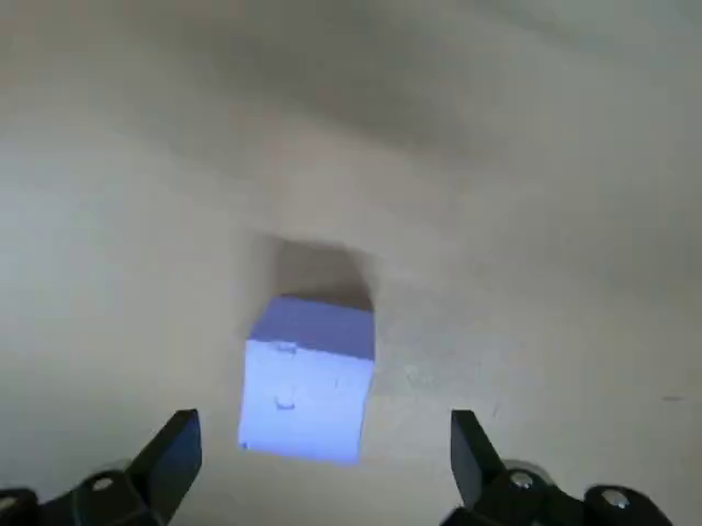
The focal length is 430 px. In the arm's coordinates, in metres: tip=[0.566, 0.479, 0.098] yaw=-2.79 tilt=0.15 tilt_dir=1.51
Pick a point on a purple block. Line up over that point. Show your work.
Purple block: at (310, 350)
Spot straight below the gripper: (336, 375)
Offset right in the picture ≈ -0.011 m
Offset up in the picture ≈ 0.011 m
Picture right, in the arm's axes = (cos(yaw), sin(yaw)) = (cos(-2.79), sin(-2.79)) = (-0.939, -0.344)
Picture up, in the arm's axes = (-sin(yaw), cos(yaw)) = (0.344, -0.939)
Move = offset right × picture right + offset up × picture up = -0.011 × (-0.939, -0.344) + 0.011 × (0.344, -0.939) = (0.014, -0.007) m
Goal = tip + move = (0.566, 0.479) + (0.014, -0.007) = (0.580, 0.472) m
Distance to move = √(0.014² + (-0.007)²) = 0.016 m
Lined up before moving (within 0.02 m)? 0.016 < 0.02, so yes
